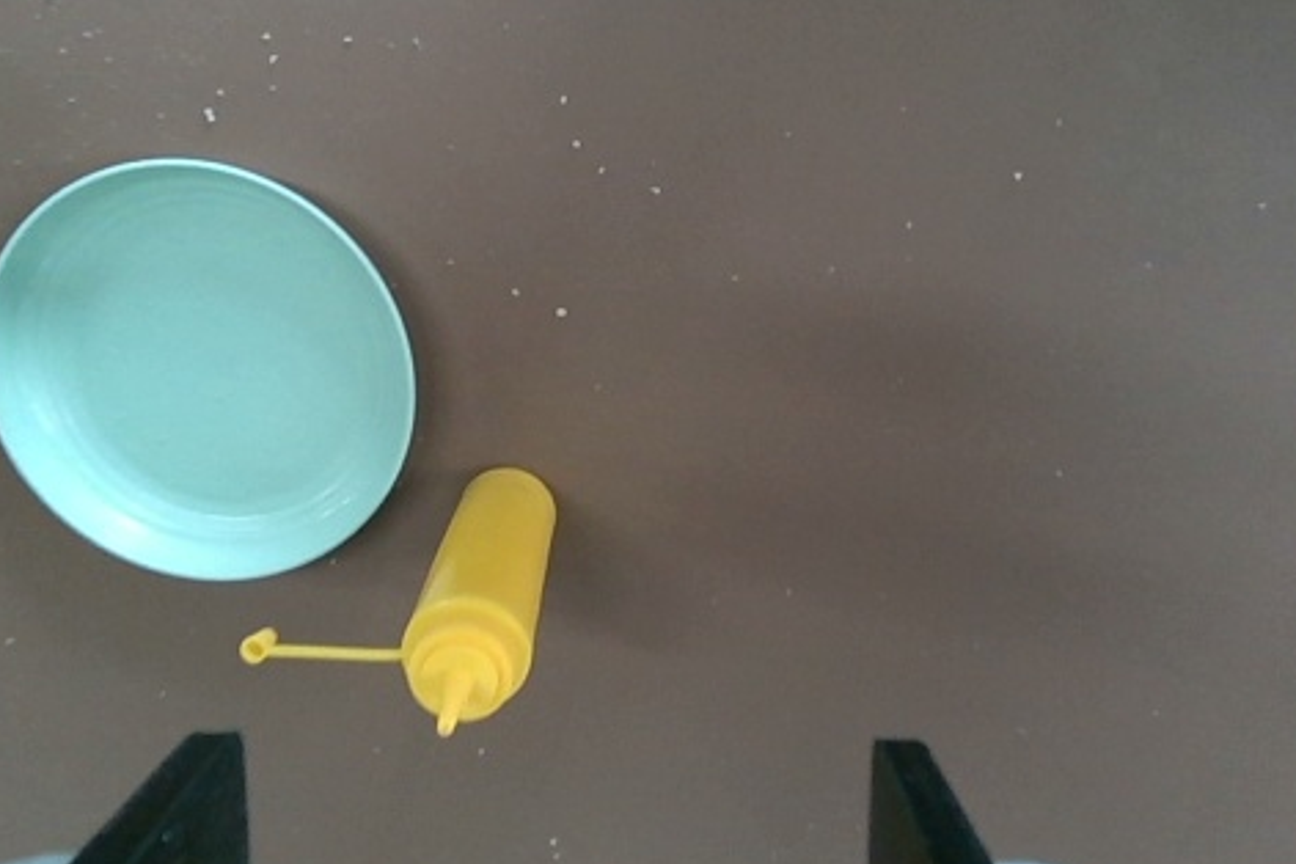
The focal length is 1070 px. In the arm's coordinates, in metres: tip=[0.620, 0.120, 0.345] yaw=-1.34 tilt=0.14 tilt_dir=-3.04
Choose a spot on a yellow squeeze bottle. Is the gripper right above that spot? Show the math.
Yellow squeeze bottle: pixel (463, 653)
Where the gripper would land: (622, 321)
Offset right in the picture ~ -0.054 m
Offset up in the picture ~ -0.089 m
Picture right, in the arm's axes = (cos(yaw), sin(yaw)) = (cos(-1.34), sin(-1.34)) = (0.229, -0.973)
Picture up, in the arm's axes = (-sin(yaw), cos(yaw)) = (0.973, 0.229)
Move = offset right * picture right + offset up * picture up = -0.054 * (0.229, -0.973) + (-0.089) * (0.973, 0.229) = (-0.099, 0.032) m
Goal = tip + move = (0.620, 0.120) + (-0.099, 0.032) = (0.521, 0.152) m
Length of the move = sqrt((-0.099)**2 + 0.032**2) = 0.104 m
Lined up (within 0.02 m)? 0.104 >= 0.02, so no
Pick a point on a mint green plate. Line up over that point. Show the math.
Mint green plate: pixel (196, 359)
Where the gripper would land: (622, 321)
Offset right in the picture ~ -0.201 m
Offset up in the picture ~ -0.016 m
Picture right, in the arm's axes = (cos(yaw), sin(yaw)) = (cos(-1.34), sin(-1.34)) = (0.229, -0.973)
Picture up, in the arm's axes = (-sin(yaw), cos(yaw)) = (0.973, 0.229)
Move = offset right * picture right + offset up * picture up = -0.201 * (0.229, -0.973) + (-0.016) * (0.973, 0.229) = (-0.062, 0.192) m
Goal = tip + move = (0.620, 0.120) + (-0.062, 0.192) = (0.558, 0.312) m
Length of the move = sqrt((-0.062)**2 + 0.192**2) = 0.202 m
Lined up already (within 0.02 m)? 0.202 >= 0.02, so no
